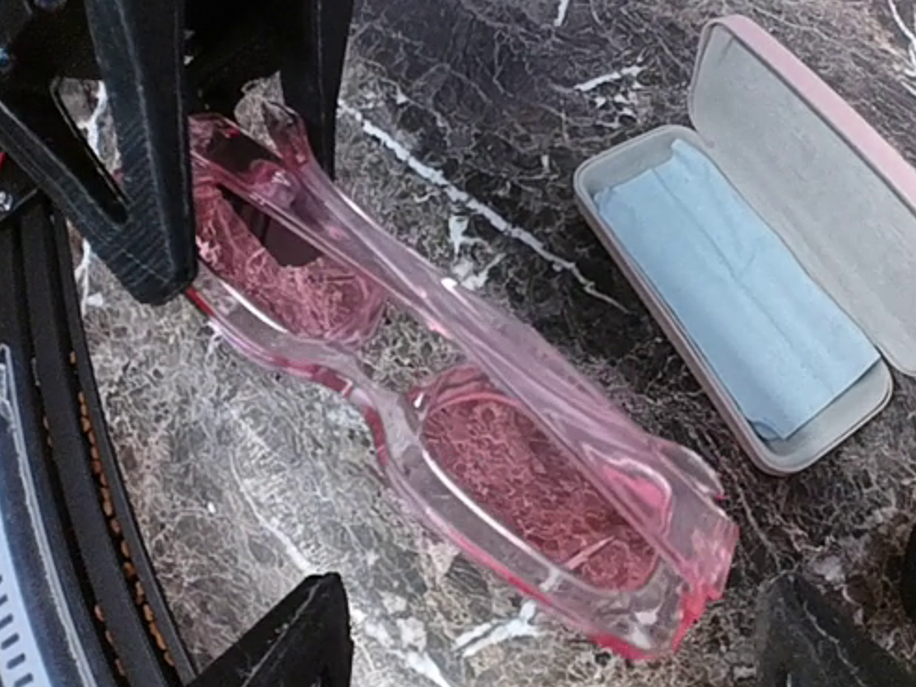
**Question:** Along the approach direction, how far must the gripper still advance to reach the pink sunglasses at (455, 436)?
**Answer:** approx. 0.022 m

